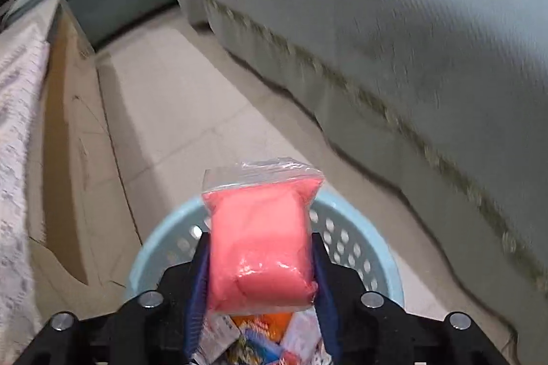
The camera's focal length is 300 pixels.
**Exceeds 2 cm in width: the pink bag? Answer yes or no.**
Yes

